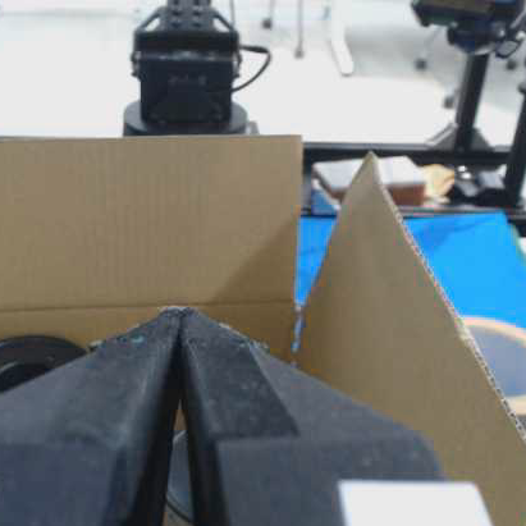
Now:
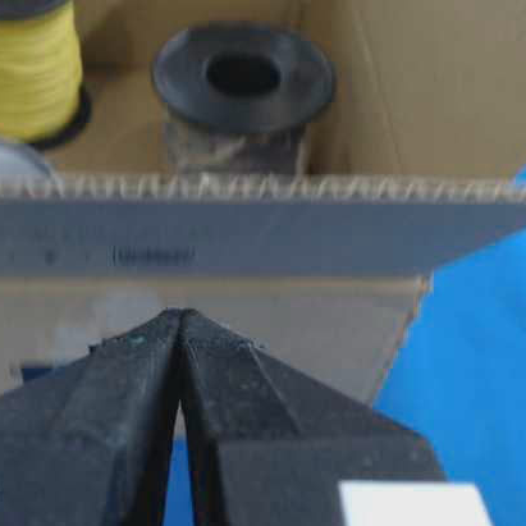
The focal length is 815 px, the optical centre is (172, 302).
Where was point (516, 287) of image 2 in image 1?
out of view
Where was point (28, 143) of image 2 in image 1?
hidden
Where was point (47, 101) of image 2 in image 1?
hidden
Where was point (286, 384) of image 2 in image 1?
on the gripper
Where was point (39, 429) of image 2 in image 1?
on the gripper
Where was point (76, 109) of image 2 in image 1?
hidden
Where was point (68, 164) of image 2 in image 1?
out of view
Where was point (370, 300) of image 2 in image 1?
out of view
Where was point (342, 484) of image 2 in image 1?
on the gripper
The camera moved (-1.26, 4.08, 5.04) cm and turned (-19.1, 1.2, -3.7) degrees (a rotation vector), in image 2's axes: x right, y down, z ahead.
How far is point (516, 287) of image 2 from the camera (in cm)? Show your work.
Match in image 1: out of view, so can't triangulate
Depth by eye ≈ 39.8 cm
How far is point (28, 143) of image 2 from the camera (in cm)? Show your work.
Match in image 1: hidden, so can't triangulate
Depth by eye ≈ 43.2 cm
